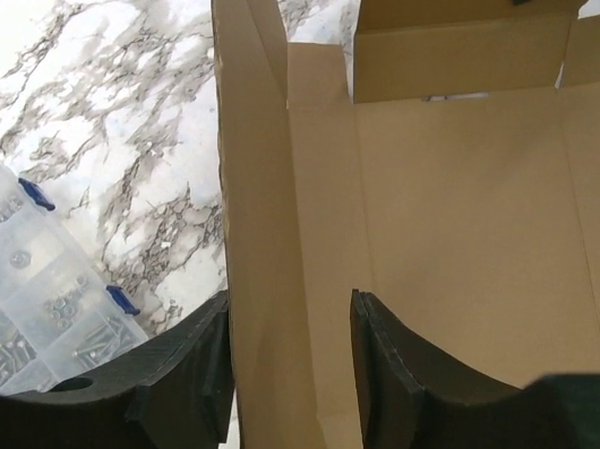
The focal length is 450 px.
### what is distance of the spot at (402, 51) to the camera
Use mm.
~352 millimeters

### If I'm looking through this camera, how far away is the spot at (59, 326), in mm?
~340 millimeters

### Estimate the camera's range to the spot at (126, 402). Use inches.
~2.5 inches

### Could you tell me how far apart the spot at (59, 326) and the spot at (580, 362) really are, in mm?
~408 millimeters

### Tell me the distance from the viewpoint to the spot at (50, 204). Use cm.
~37.5 centimeters

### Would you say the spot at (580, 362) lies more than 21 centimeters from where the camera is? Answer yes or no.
yes

